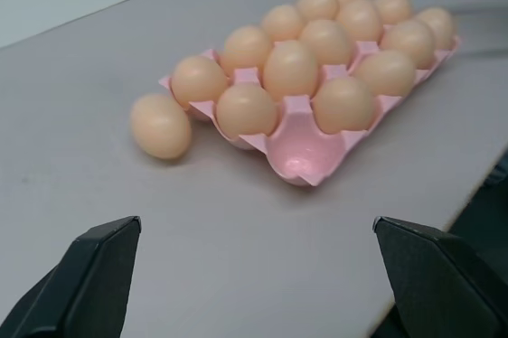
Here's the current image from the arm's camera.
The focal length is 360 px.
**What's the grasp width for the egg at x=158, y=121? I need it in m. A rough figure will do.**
0.04 m.

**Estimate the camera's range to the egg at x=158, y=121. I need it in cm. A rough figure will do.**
22 cm.

